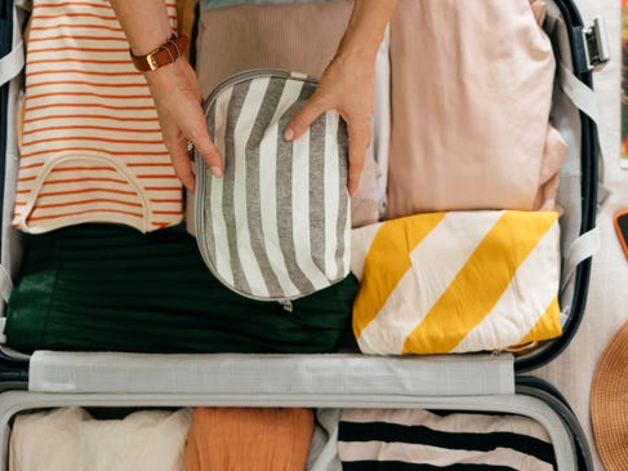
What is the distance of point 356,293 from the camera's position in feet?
3.51

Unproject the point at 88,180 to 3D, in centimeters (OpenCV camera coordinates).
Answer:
(-31, -8, 110)

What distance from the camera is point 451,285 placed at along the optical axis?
101 cm

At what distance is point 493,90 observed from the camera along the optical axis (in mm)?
1060

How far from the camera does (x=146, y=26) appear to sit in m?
0.88

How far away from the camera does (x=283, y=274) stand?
97 cm

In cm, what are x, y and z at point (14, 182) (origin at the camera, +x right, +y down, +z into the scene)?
(-43, -8, 115)

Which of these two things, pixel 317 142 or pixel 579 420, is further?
pixel 579 420

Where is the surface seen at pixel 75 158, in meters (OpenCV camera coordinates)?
(-0.33, -0.11, 1.09)

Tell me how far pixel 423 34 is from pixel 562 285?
0.41 meters

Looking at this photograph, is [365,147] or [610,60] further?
[610,60]

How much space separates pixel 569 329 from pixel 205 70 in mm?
629

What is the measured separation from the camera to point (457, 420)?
3.53 feet

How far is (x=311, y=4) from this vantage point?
111cm

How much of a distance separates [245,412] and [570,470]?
46 centimetres

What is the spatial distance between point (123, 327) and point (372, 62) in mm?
514

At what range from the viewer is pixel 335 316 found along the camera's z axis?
1061 millimetres

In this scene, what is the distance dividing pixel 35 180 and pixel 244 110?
34 cm

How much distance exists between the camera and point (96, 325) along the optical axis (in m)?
1.10

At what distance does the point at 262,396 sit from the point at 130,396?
0.59ft
